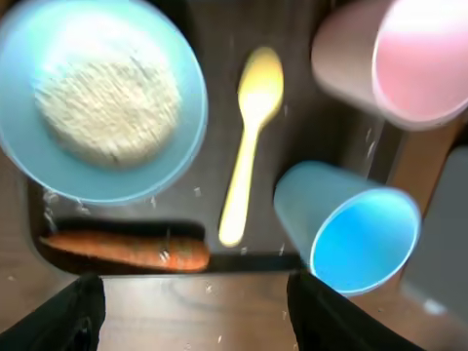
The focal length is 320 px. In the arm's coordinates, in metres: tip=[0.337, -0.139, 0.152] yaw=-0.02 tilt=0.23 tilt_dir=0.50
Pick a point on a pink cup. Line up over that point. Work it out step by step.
Pink cup: at (407, 53)
Going straight down, the gripper lands at: (154, 161)
Gap right in the image ≈ 0.168 m
Gap up in the image ≈ 0.072 m
Image right, in the arm's axes = (cos(yaw), sin(yaw)) = (cos(-0.02), sin(-0.02)) = (1.000, -0.020)
Image up, in the arm's axes = (-sin(yaw), cos(yaw)) = (0.020, 1.000)
Move = gap right × image right + gap up × image up = 0.168 × (1.000, -0.020) + 0.072 × (0.020, 1.000) = (0.169, 0.069) m
Goal = tip + move = (0.337, -0.139) + (0.169, 0.069) = (0.506, -0.070) m
Distance to move = √(0.169² + 0.069²) = 0.183 m
Lined up before moving (within 0.02 m)? 0.183 ≥ 0.02, so no
